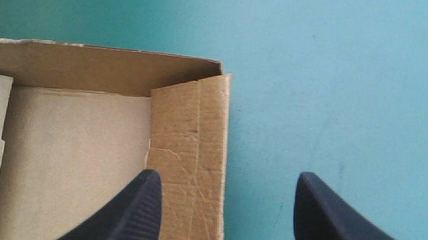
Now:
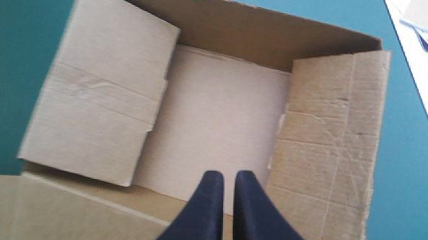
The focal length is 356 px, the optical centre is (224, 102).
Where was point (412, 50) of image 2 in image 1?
out of view
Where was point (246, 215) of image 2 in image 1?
on the gripper
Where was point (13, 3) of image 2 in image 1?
out of view
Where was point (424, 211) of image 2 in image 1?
out of view
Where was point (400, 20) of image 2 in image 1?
out of view
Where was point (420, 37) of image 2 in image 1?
out of view
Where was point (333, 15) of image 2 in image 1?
out of view
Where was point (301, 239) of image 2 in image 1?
on the gripper
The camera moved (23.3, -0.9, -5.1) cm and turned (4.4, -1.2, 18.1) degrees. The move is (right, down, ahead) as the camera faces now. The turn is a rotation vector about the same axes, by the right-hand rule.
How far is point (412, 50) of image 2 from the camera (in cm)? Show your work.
Same point in image 1: out of view, so can't triangulate
Estimated depth ≈ 40.1 cm
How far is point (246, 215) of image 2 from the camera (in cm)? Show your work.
Same point in image 1: it moves with the camera, so can't triangulate
Estimated depth ≈ 8.9 cm
